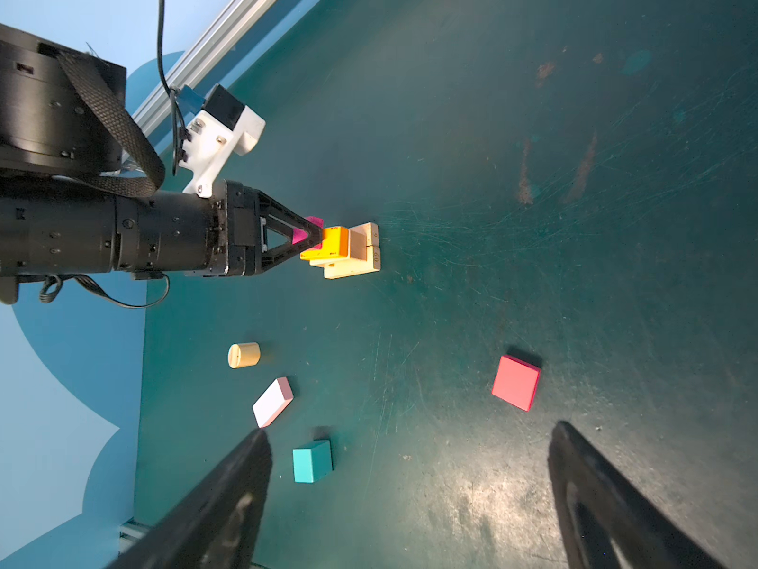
Q: If a robot cleared objects in order of distance from the camera, farthest first, would the red cube at (x=517, y=374) be cleared before the tan cylinder at (x=245, y=352)?
A: no
Q: Sweeping your gaze up the frame from its lower edge, which would you notice first, the teal cube at (x=311, y=455) or the tan cylinder at (x=245, y=352)?
A: the teal cube
Q: For someone standing behind the camera and facing the same way, is the red cube at (x=517, y=374) to their left or right of the tan cylinder at (x=245, y=352)?
A: right
Q: When laying out callouts, which side of the tan cylinder at (x=245, y=352), left or right, is nearer the gripper?
A: right
Q: If the red cube at (x=517, y=374) were nudged slightly to the right in the image, would the gap between it and the teal cube at (x=311, y=455) in the photo shrink?
A: no
Q: In a depth map from this camera where larger values mean farther, would the tan cylinder at (x=245, y=352) have a smaller value than the red cube at (x=517, y=374)?
A: no
